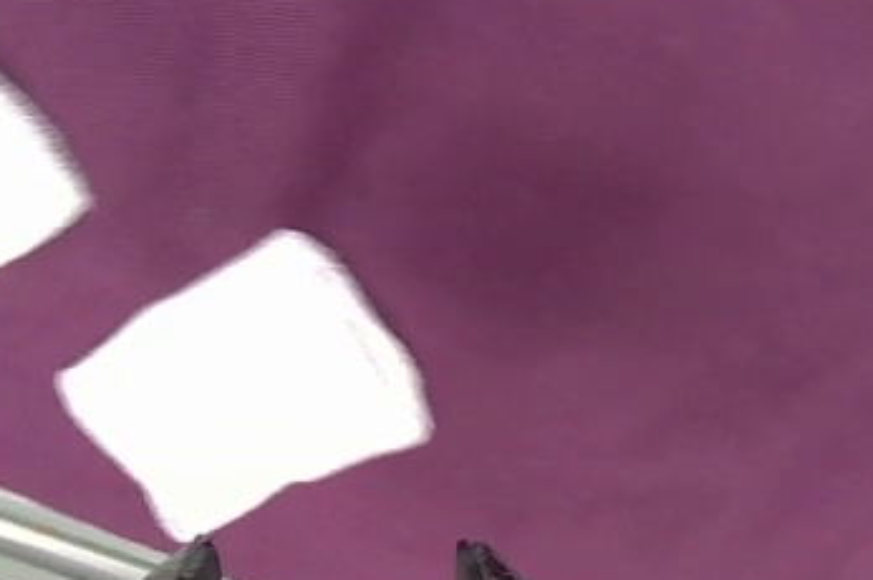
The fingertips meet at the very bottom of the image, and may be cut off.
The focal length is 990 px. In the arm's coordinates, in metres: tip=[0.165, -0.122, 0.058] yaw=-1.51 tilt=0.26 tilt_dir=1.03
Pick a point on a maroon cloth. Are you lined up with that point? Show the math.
Maroon cloth: at (707, 162)
Going straight down, the gripper lands at: (400, 368)
Offset right in the image ≈ 0.047 m
Offset up in the image ≈ 0.047 m
Image right, in the arm's axes = (cos(yaw), sin(yaw)) = (cos(-1.51), sin(-1.51)) = (0.061, -0.998)
Image up, in the arm's axes = (-sin(yaw), cos(yaw)) = (0.998, 0.061)
Move = offset right * image right + offset up * image up = 0.047 * (0.061, -0.998) + 0.047 * (0.998, 0.061) = (0.050, -0.044) m
Target = tip + move = (0.165, -0.122) + (0.050, -0.044) = (0.215, -0.166) m
Length of the move = sqrt(0.050^2 + (-0.044)^2) = 0.067 m
Lined up (within 0.02 m)? 0.067 >= 0.02, so no
